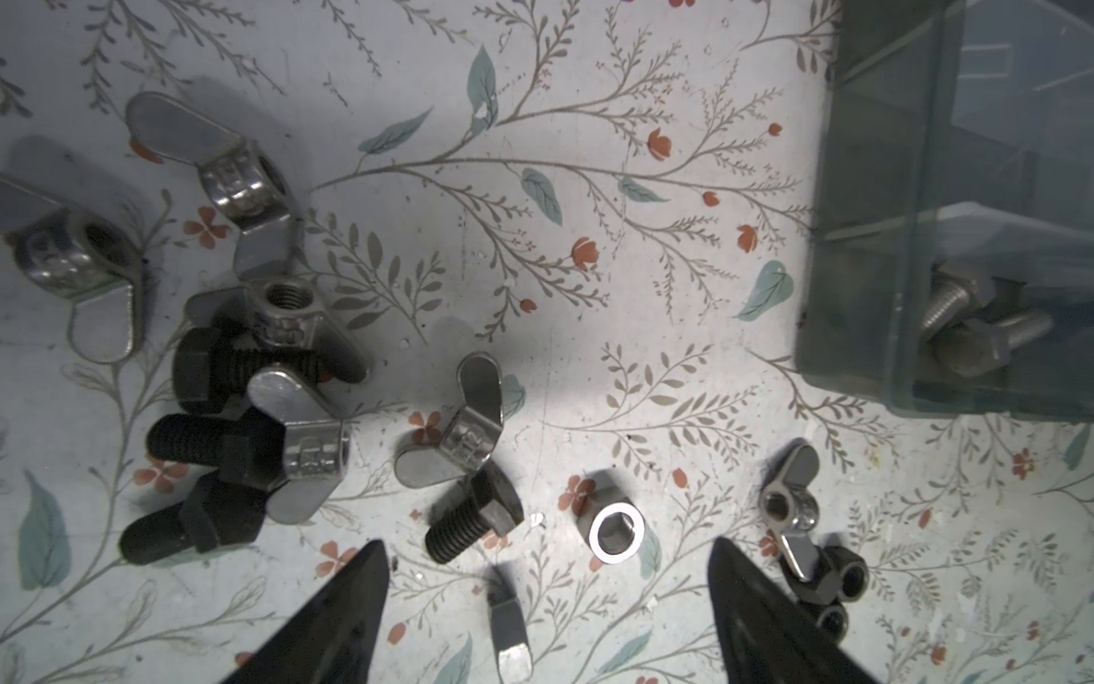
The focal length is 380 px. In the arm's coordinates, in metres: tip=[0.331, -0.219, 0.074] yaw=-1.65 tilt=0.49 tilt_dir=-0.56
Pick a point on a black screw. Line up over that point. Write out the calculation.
Black screw: at (473, 520)
Going straight down, the gripper lands at: (511, 484)
Error right in the picture: about -0.014 m
Error up in the picture: about -0.009 m
Picture right, in the arm's axes = (cos(yaw), sin(yaw)) = (cos(-1.65), sin(-1.65)) = (-0.079, -0.997)
Picture up, in the arm's axes = (-sin(yaw), cos(yaw)) = (0.997, -0.079)
Move = error right * picture right + error up * picture up = -0.014 * (-0.079, -0.997) + (-0.009) * (0.997, -0.079) = (-0.008, 0.015) m
New position = tip + move = (0.331, -0.219) + (-0.008, 0.015) = (0.323, -0.204) m
Distance to move = sqrt((-0.008)^2 + 0.015^2) = 0.017 m
Lined up before moving (within 0.02 m)? 0.017 < 0.02, so yes
